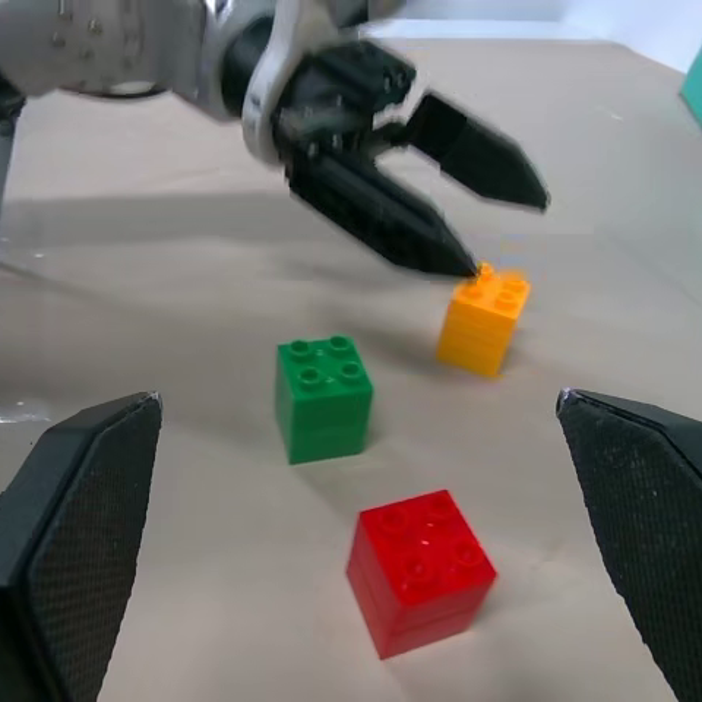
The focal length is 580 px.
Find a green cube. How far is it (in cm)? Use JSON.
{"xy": [325, 397], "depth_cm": 20.5}
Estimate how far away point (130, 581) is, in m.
0.084
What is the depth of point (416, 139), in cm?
26.7
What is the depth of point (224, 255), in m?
0.326
